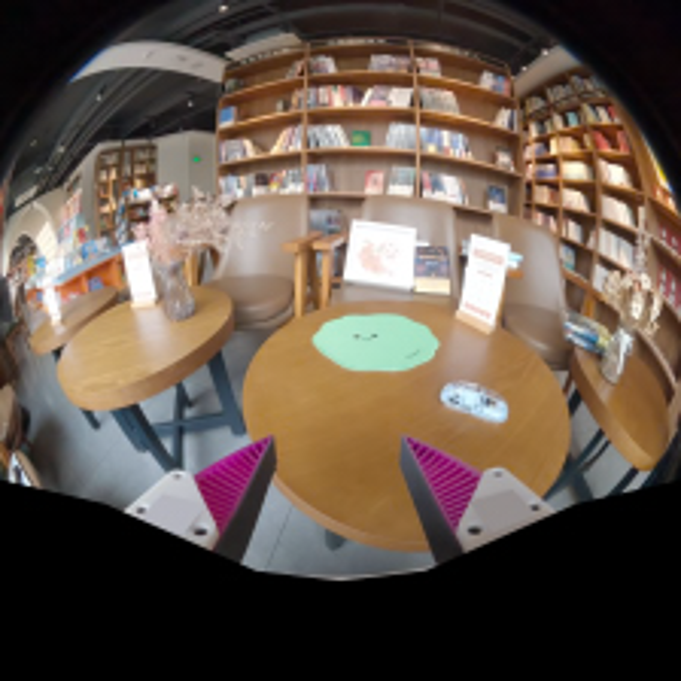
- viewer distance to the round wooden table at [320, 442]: 31 centimeters
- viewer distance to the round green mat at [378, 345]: 51 centimeters
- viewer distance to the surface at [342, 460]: 29 centimeters
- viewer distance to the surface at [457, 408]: 36 centimeters
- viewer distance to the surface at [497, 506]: 7 centimeters
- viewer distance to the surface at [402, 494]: 25 centimeters
